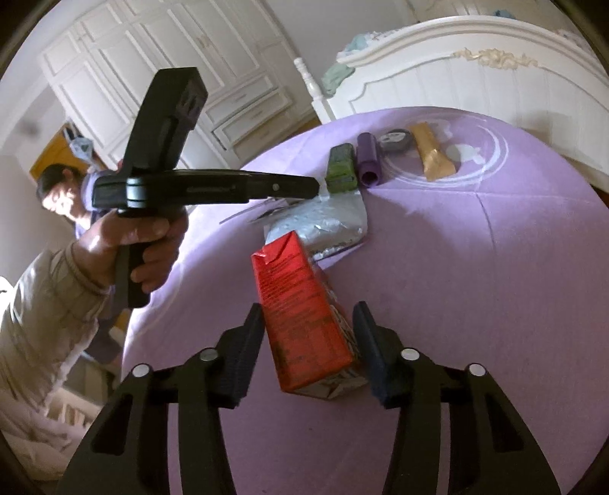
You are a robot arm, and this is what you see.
Query: Let me check the distance from point column 287, row 110 to point column 314, row 164. (Unit: cm)
Result: 236.8
Query: Does the photo show a purple tablecloth?
Result: Yes.
